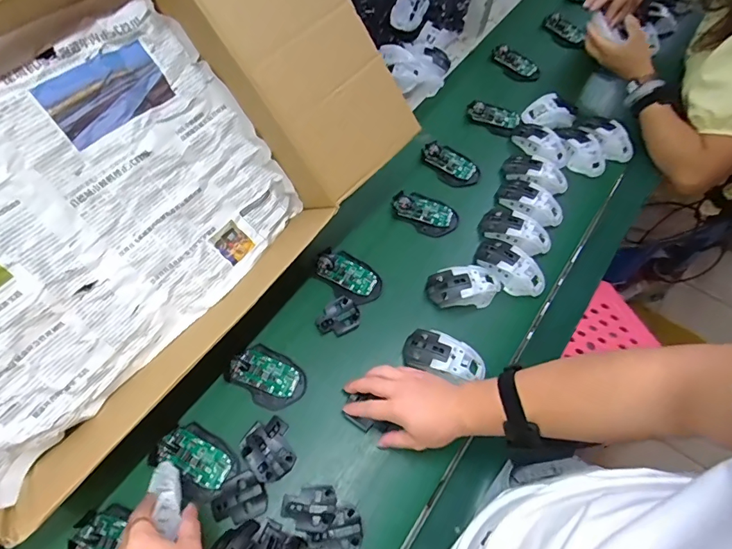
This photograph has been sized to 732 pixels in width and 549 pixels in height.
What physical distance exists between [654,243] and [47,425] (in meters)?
1.34

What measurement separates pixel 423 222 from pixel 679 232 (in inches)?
30.51

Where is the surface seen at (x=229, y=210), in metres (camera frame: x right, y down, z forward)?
(-0.187, -0.088, 0.591)

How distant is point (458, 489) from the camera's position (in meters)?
0.56

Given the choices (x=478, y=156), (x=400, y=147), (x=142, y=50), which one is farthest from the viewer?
(x=478, y=156)

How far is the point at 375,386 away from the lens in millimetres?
568

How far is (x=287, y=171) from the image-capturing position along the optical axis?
596 mm

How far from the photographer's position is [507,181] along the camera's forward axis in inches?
31.48

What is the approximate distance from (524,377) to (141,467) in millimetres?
491

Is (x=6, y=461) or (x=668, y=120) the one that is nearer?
(x=6, y=461)

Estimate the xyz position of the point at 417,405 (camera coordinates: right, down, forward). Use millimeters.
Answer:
(60, 155, 524)

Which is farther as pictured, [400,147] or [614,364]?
[400,147]

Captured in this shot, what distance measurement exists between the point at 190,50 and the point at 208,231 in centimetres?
22.4

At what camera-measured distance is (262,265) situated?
642 millimetres

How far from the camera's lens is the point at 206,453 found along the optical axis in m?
0.56

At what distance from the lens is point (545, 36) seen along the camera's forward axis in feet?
3.35

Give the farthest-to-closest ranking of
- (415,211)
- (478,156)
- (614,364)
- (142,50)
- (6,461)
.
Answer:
1. (478,156)
2. (415,211)
3. (142,50)
4. (6,461)
5. (614,364)

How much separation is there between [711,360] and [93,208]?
0.62 m

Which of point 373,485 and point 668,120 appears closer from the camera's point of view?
point 373,485

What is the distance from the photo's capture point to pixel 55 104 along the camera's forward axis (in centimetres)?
45.6

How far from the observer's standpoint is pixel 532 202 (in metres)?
0.75

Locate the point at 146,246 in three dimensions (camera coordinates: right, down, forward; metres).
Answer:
(-0.272, -0.034, 0.530)

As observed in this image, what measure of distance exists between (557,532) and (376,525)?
280 mm
